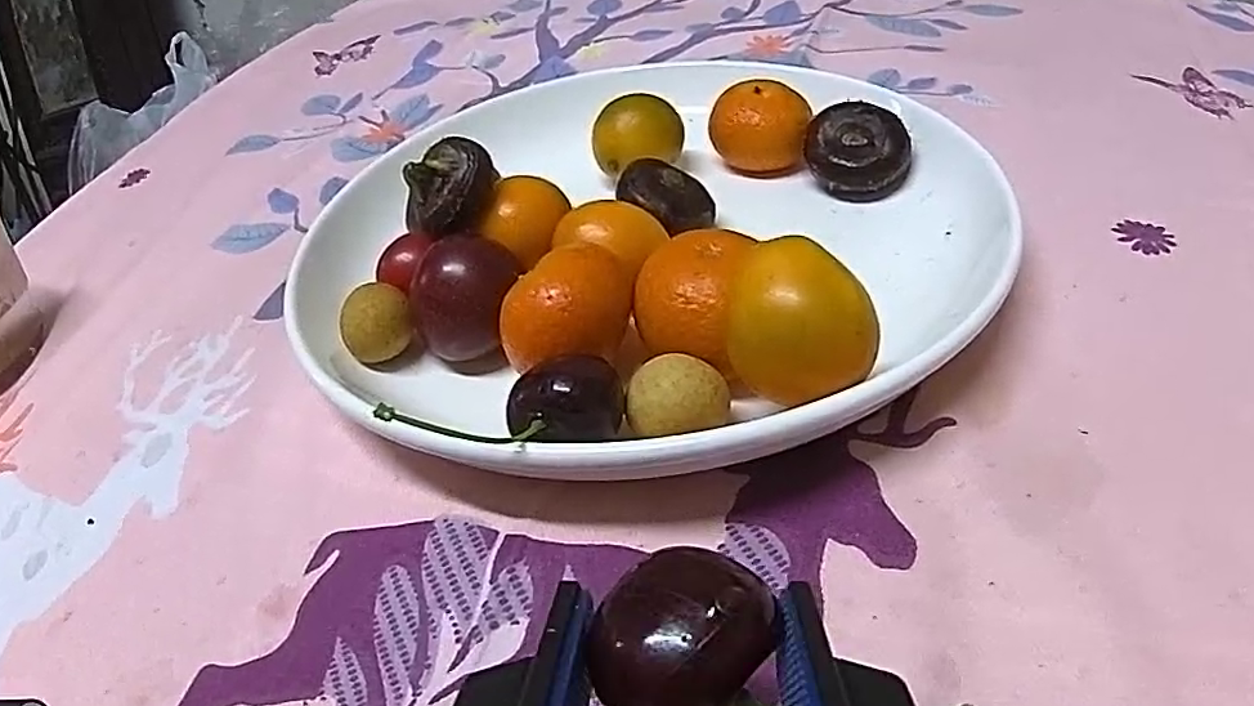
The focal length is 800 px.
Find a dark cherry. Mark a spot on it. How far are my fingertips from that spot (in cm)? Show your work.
Where the fingertips would meet: pixel (693, 625), depth: about 12.9 cm
Dark cherry: pixel (684, 630), depth: about 11.0 cm
Ahead = object depth - fingertip depth = 11.0 - 12.9 = -1.9 cm
Right of the fingertips: about -0.1 cm
Down from the fingertips: about -0.5 cm
Straight-line distance = sqrt(ahead^2 + right^2 + down^2) = sqrt((-1.9)^2 + (-0.1)^2 + (-0.5)^2) = 2.0 cm
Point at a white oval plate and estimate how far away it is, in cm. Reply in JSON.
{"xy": [935, 251], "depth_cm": 26.7}
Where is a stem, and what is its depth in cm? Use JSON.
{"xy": [505, 443], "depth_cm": 17.9}
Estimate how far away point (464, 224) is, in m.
0.249
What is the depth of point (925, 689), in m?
0.158
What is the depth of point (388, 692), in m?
0.176
